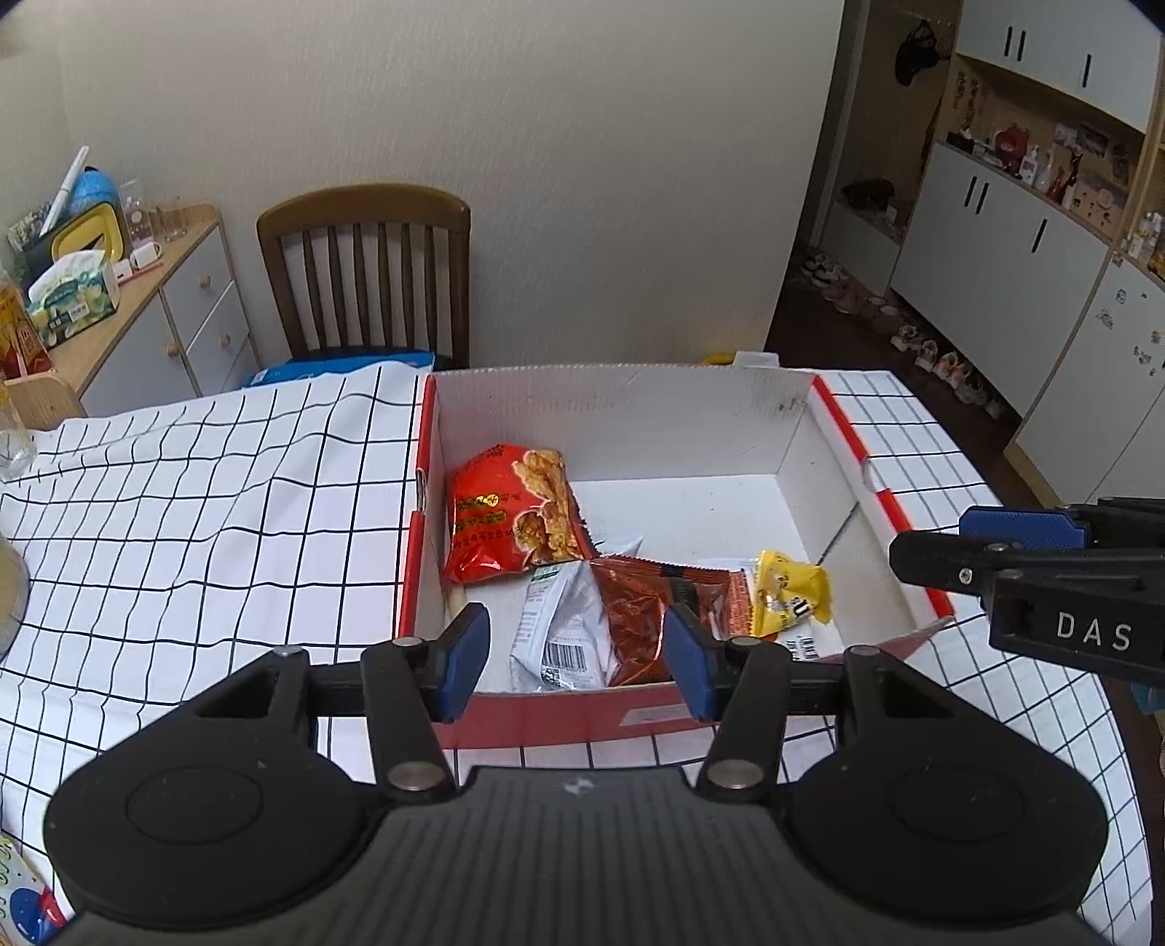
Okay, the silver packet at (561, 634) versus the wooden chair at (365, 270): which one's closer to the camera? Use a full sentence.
Of the silver packet at (561, 634) and the wooden chair at (365, 270), the camera is closer to the silver packet.

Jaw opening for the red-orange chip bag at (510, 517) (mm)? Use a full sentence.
Measured across, the red-orange chip bag at (510, 517) comes to 86 millimeters.

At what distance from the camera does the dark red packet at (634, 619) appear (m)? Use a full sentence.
The dark red packet at (634, 619) appears at a camera distance of 0.306 meters.

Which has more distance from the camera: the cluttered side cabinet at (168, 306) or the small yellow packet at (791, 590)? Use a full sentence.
Between the small yellow packet at (791, 590) and the cluttered side cabinet at (168, 306), the greater distance from the camera belongs to the cluttered side cabinet.

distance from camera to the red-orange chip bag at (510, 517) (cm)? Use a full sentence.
The red-orange chip bag at (510, 517) is at a depth of 33.4 centimeters.

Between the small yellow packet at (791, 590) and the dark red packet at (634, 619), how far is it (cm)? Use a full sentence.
The dark red packet at (634, 619) and the small yellow packet at (791, 590) are 9.5 centimeters apart.

